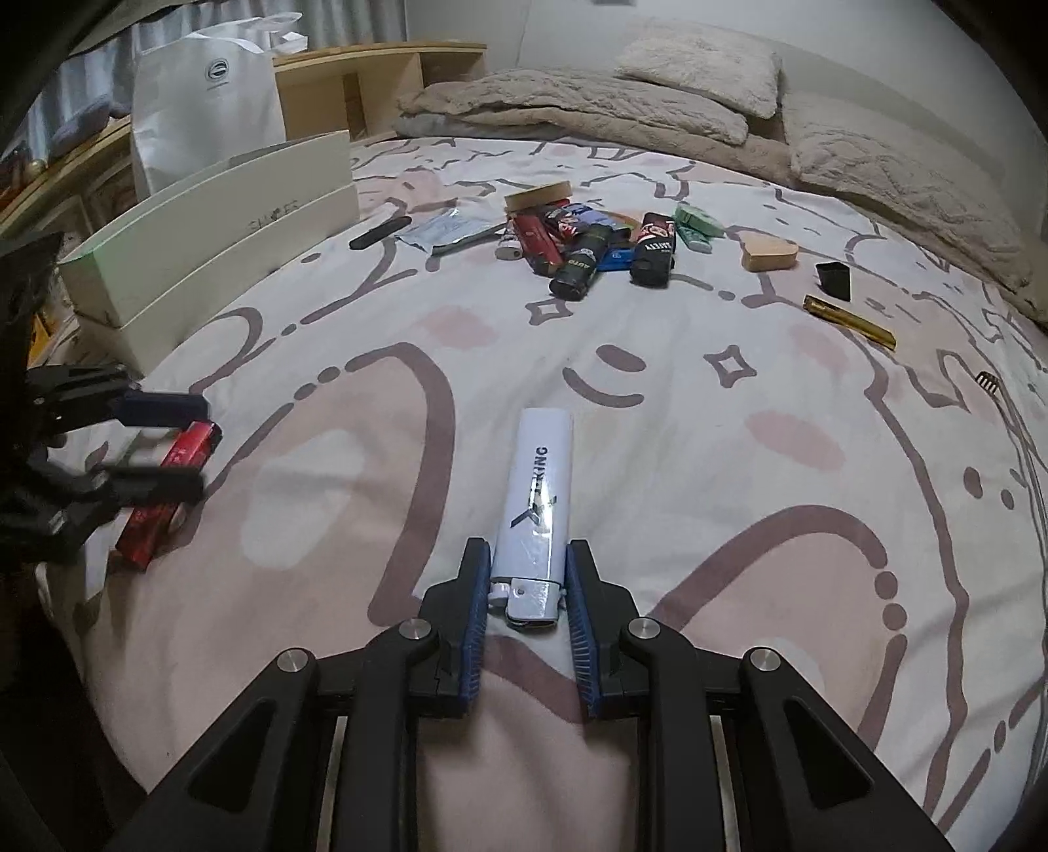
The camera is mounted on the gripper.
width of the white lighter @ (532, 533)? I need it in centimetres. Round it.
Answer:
2 centimetres
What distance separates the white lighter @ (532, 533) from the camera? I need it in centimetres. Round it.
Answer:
12 centimetres
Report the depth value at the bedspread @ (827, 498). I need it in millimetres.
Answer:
122 millimetres
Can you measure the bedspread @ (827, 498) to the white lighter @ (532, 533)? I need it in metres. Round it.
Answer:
0.11 metres
